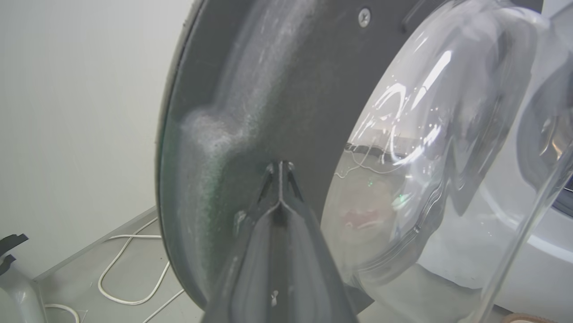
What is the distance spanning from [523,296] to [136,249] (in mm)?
1083

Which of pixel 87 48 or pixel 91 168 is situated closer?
pixel 87 48

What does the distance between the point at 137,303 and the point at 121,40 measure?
0.745m

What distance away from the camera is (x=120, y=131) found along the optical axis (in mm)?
699

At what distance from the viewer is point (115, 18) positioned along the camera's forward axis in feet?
1.932

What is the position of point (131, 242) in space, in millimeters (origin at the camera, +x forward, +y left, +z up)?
(794, 559, -318)

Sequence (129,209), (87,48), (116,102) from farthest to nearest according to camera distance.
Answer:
1. (129,209)
2. (116,102)
3. (87,48)

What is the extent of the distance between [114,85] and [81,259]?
2.013 feet

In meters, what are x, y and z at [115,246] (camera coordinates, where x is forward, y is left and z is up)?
(0.787, 0.618, -0.331)

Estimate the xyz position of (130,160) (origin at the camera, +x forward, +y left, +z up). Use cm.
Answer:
(75.2, 52.9, -1.7)

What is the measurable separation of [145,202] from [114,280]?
0.276m

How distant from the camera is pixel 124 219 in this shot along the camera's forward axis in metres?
0.810

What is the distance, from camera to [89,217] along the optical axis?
0.717 metres

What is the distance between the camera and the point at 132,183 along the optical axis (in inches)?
30.88

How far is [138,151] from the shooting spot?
2.480 feet

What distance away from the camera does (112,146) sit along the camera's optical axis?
69.9 cm

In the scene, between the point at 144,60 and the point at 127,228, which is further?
the point at 127,228

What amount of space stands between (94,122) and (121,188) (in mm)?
250

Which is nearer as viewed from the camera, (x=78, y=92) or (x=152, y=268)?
(x=78, y=92)

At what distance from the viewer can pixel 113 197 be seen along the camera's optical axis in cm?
75.9

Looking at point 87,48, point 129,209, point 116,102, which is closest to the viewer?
point 87,48

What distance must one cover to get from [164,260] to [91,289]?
214 millimetres

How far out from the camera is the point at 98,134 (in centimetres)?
65.9
